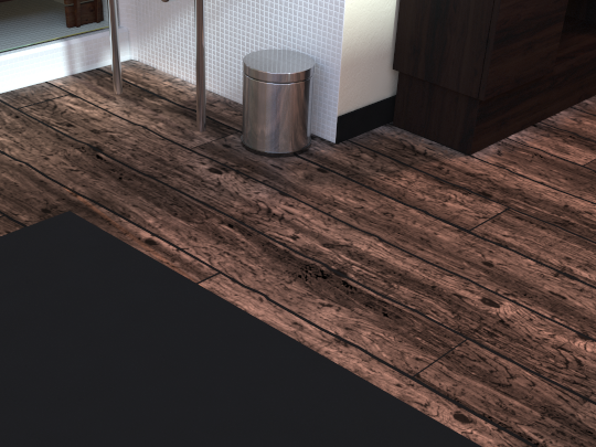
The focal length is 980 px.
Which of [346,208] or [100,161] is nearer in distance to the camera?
[346,208]

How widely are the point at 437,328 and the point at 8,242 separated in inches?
55.7

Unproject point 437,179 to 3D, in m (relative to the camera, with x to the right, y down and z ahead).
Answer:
(0.42, -0.13, 2.95)

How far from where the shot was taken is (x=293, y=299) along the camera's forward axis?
7.73 feet

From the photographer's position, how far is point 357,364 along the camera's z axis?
7.03ft

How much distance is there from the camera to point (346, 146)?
3.13 m

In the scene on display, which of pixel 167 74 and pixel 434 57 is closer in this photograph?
pixel 434 57

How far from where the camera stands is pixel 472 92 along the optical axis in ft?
9.81

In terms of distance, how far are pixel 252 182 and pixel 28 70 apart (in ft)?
3.41

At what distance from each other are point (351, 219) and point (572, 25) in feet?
5.01

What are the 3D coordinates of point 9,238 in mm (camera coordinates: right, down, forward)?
(-294, 16, 1026)

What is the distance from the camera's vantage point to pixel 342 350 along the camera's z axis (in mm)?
2186

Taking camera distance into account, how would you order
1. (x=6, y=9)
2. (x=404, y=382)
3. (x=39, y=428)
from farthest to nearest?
1. (x=6, y=9)
2. (x=404, y=382)
3. (x=39, y=428)

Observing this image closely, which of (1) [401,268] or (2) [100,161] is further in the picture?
(2) [100,161]

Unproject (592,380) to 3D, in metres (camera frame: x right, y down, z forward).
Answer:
(0.65, 0.35, 2.12)

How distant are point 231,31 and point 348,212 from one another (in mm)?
897

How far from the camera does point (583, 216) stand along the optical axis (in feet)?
9.11

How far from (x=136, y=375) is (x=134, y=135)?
7.77ft

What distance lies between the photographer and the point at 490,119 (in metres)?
3.11

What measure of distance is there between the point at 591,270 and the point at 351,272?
63 cm

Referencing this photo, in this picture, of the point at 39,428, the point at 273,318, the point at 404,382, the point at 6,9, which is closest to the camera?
the point at 39,428

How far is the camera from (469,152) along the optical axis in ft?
10.2

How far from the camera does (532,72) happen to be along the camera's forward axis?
3.13 meters
